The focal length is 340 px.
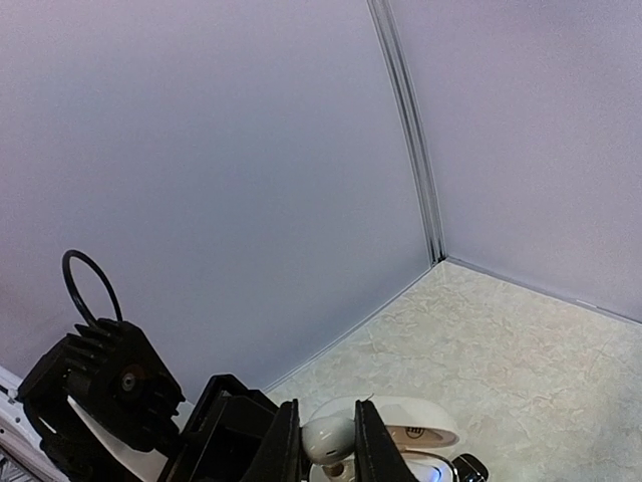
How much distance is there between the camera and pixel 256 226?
56.7cm

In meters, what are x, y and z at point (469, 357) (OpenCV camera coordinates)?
(0.246, 0.197, 0.512)

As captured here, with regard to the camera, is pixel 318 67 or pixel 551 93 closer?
pixel 551 93

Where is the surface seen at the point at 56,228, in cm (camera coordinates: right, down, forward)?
(-38.4, -1.6, 39.2)

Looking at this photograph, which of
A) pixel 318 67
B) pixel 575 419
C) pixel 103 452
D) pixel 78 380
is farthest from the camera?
pixel 318 67

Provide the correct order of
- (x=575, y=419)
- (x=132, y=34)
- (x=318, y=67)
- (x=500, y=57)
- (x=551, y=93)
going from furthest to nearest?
1. (x=318, y=67)
2. (x=500, y=57)
3. (x=551, y=93)
4. (x=132, y=34)
5. (x=575, y=419)

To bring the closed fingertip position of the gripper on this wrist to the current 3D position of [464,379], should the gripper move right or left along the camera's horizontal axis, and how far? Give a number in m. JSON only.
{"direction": "right", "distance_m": 0.224}

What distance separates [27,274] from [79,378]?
45.8cm

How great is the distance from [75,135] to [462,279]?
2.491ft

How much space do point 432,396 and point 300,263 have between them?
0.33 m

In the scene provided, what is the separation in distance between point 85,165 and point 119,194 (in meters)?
0.07

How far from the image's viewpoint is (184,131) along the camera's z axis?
46.8 cm

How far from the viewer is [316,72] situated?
1.845 ft

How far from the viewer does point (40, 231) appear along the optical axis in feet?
1.24

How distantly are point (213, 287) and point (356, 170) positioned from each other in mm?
345

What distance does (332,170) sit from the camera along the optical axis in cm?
62.6

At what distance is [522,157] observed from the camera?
514mm

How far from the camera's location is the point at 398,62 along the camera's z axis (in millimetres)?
626

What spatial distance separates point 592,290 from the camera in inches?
19.32

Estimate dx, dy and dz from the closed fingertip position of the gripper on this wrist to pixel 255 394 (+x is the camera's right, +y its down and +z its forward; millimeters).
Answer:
(-39, 35, 85)

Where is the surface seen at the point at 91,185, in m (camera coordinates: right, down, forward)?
(-0.330, -0.078, 0.410)

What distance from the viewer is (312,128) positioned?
583 millimetres

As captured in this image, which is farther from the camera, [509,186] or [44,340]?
[509,186]

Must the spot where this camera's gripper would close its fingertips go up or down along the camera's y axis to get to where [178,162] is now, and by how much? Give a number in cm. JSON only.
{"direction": "up", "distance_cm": 16.8}

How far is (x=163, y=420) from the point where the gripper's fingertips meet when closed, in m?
0.07

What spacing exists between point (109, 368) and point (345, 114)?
0.60 m

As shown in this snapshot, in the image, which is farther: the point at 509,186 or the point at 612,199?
the point at 509,186
